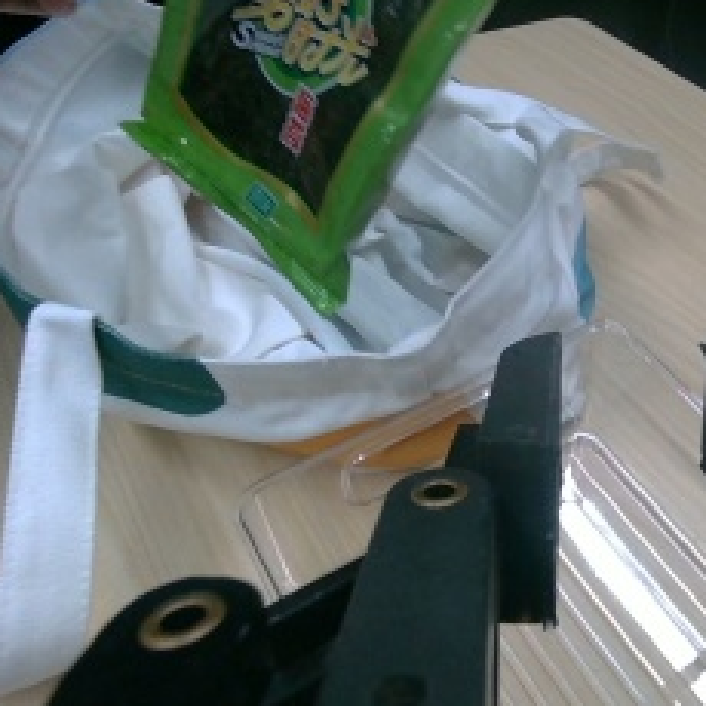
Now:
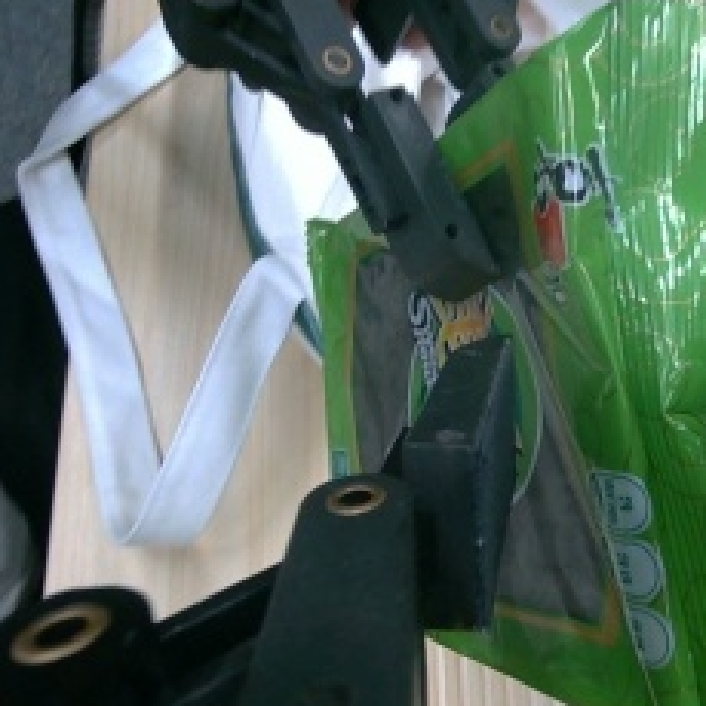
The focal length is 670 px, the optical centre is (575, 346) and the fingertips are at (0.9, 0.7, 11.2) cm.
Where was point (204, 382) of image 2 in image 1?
[20, 449]
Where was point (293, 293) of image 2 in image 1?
[84, 317]
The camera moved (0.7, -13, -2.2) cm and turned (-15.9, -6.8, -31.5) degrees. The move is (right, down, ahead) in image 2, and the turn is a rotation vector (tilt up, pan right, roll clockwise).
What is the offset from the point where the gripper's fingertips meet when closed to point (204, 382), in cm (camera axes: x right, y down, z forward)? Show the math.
Same point in image 1: (20, 449)
Lens distortion: small
With the camera's turn undone = (20, 449) rotated by (15.9, 6.8, 31.5) degrees = (190, -6)
Disparity in y = -6 - 382 = -388 px
Pixels from centre = -6 - 346 = -352 px
Depth = (focal length · move down - pixels from centre · move ahead) / disparity = (670 · (-13) - (-352) · (-2.2)) / (-388) = (-8710 - 774.4) / (-388) = -9484.4 / (-388) = 24.4 cm
Right of the camera ≈ -13.7 cm
Down from the camera ≈ 1.3 cm
From the fingertips = (right, down, depth) - fingertips = (-13.7, 1.3, 24.4) - (0.9, 0.7, 11.2) = (-14.6, 0.6, 13.2) cm
Would the fingertips close on that exact spot? no
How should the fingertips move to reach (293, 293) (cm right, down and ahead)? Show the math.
Same point in image 1: (84, 317)
Lens distortion: small
With the camera's turn undone = (84, 317) rotated by (15.9, 6.8, 31.5) degrees = (289, -104)
Disparity in y = -104 - 293 = -397 px
Pixels from centre = -104 - 346 = -450 px
Depth = (focal length · move down - pixels from centre · move ahead) / disparity = (670 · (-13) - (-450) · (-2.2)) / (-397) = (-8710 - 990) / (-397) = -9700 / (-397) = 24.4 cm
Right of the camera = (x - centre x) · depth / focal length = (293 - 575) · 24.4 / 670 = -10.3 cm
Down from the camera = (y - centre y) · depth / focal length = (293 - 346) · 24.4 / 670 = -1.9 cm
From the fingertips = (right, down, depth) - fingertips = (-10.3, -1.9, 24.4) - (0.9, 0.7, 11.2) = (-11.2, -2.6, 13.2) cm
Would the fingertips close on that exact spot? no
